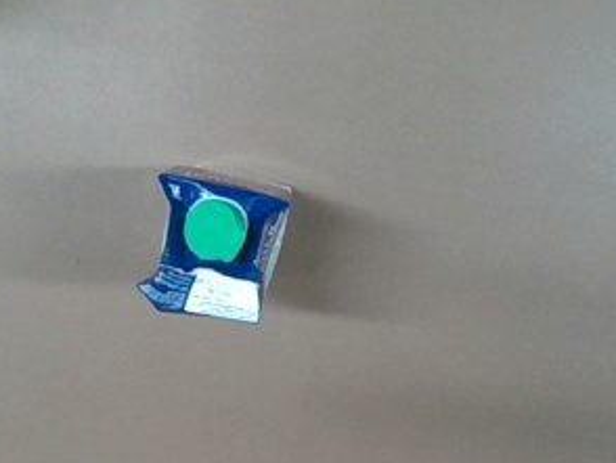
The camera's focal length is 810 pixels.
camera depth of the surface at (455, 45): 617 mm.
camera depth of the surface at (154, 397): 635 mm.
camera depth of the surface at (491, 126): 623 mm.
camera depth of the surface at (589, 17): 618 mm.
